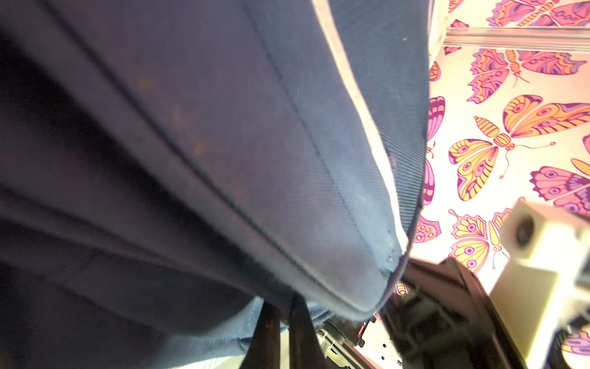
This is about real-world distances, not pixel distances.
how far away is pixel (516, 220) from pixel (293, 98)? 0.174 m
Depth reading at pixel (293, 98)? 0.050 m
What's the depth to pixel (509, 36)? 0.580 m
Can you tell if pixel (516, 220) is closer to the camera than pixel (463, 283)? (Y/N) Y
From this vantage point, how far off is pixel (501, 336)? 0.131 m
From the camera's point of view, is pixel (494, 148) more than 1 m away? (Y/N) N
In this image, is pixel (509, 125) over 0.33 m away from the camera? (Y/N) Y
